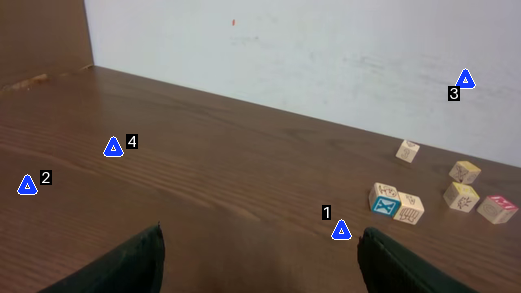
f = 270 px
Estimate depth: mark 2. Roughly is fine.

Approx. 31 cm

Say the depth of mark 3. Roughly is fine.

Approx. 51 cm

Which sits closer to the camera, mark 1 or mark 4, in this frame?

Mark 1

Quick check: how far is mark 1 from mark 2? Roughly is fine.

Approx. 38 cm

